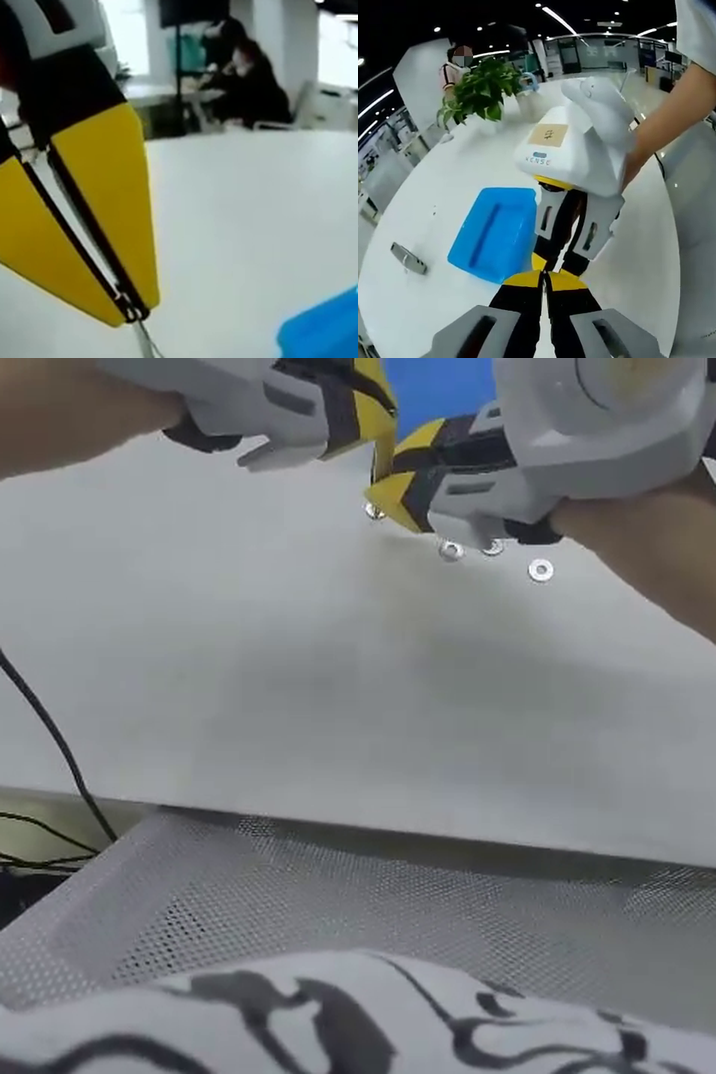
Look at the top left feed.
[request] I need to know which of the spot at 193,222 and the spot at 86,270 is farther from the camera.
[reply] the spot at 193,222
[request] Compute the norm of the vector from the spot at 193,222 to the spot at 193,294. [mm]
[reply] about 120mm
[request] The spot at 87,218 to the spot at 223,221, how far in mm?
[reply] about 290mm
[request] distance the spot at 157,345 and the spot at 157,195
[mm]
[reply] about 254mm
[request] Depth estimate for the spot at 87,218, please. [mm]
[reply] about 66mm
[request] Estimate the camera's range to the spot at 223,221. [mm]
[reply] about 343mm
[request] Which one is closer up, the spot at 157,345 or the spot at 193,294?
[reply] the spot at 157,345
